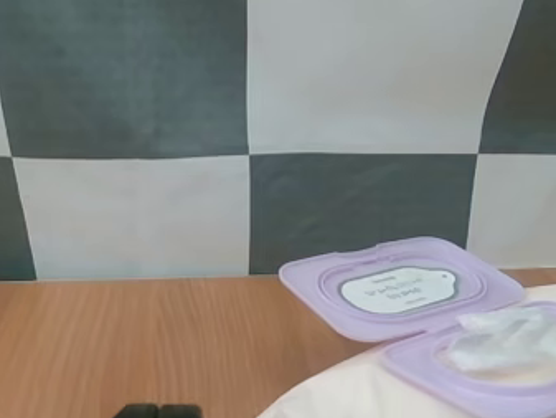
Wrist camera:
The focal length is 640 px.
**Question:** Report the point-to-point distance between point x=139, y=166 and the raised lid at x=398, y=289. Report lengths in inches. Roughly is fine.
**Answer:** 8

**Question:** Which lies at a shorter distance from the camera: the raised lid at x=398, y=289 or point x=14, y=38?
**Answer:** raised lid at x=398, y=289

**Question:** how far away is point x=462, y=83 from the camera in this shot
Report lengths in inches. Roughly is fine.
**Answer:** 16

